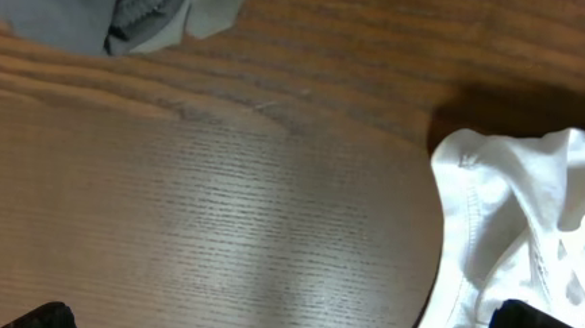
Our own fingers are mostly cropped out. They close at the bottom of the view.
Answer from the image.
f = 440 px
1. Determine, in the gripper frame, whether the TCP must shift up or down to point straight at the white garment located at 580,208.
down
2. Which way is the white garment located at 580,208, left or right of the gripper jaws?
right
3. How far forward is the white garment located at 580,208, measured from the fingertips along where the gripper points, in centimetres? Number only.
10.8
